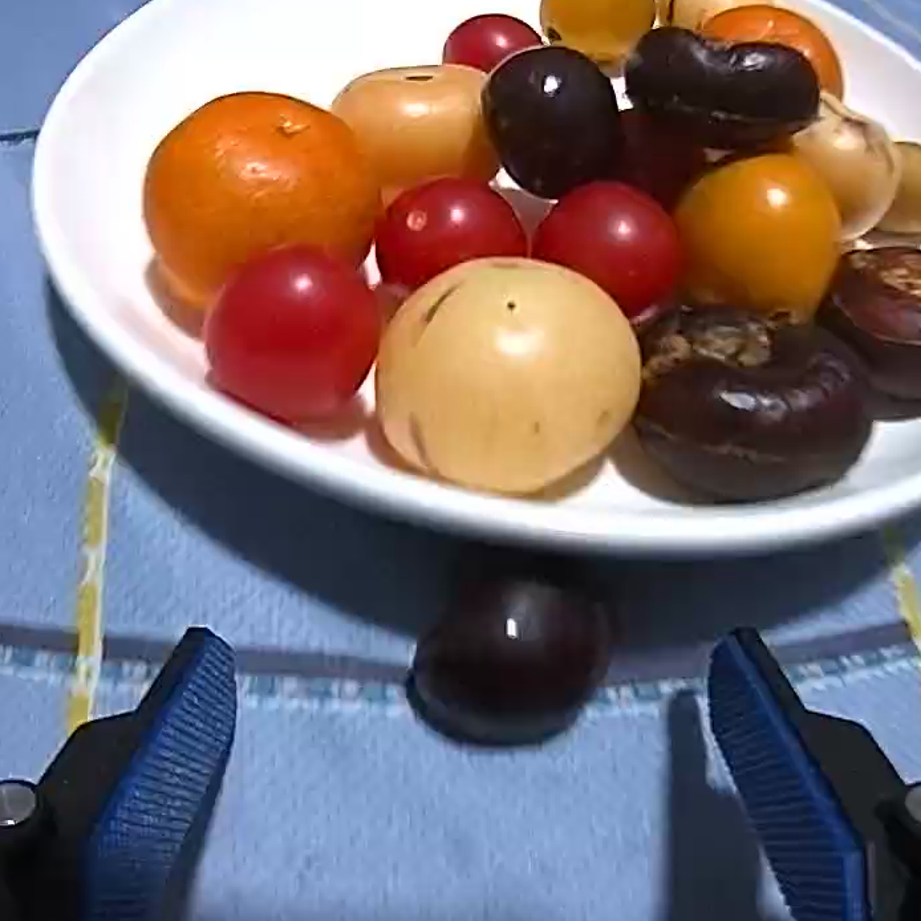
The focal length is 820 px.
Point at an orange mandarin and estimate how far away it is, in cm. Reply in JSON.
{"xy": [260, 193], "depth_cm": 13.7}
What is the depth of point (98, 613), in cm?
13.2
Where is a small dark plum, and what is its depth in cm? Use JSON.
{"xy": [512, 656], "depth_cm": 11.4}
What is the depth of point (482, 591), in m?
0.118
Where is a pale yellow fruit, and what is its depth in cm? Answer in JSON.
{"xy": [508, 376], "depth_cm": 12.0}
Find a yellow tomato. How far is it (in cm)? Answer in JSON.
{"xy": [761, 232], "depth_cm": 14.7}
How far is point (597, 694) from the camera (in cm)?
13.2
